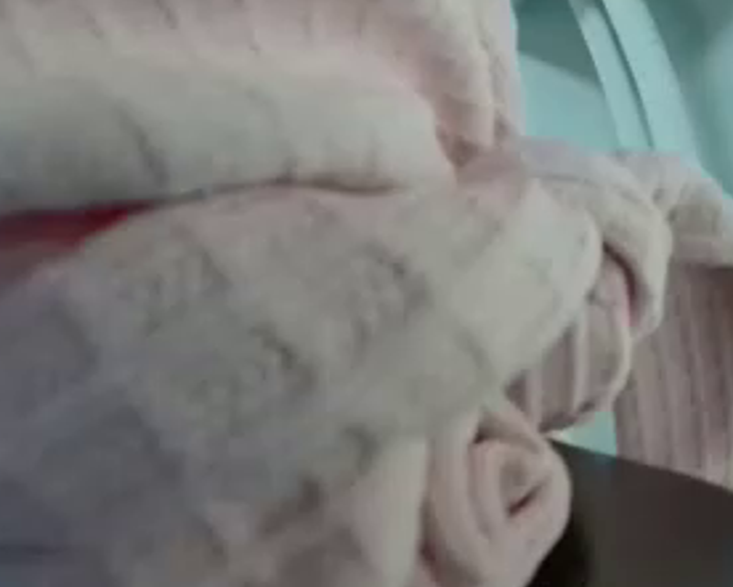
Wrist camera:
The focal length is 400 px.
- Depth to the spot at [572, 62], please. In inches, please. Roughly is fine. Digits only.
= 37
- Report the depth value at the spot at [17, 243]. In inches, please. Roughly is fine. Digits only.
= 2
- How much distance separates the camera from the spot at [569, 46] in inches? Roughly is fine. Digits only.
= 36
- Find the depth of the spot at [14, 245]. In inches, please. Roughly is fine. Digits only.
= 2
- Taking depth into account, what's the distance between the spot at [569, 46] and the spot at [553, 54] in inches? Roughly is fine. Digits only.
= 2
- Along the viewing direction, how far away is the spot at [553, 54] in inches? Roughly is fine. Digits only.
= 37
